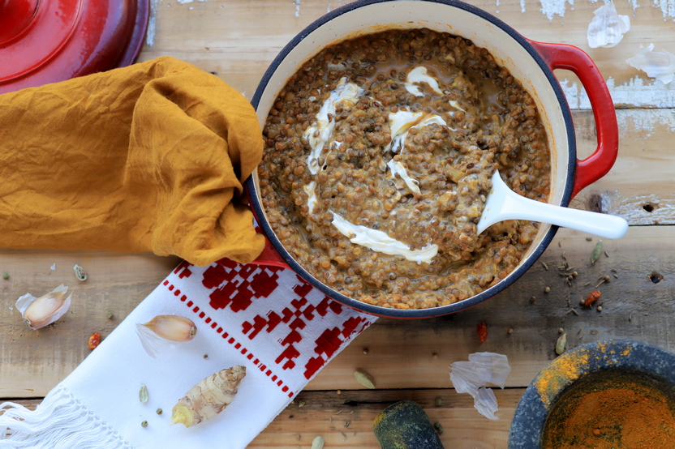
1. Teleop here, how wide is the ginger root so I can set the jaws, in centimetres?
2.8cm
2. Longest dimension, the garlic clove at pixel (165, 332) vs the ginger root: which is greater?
the ginger root
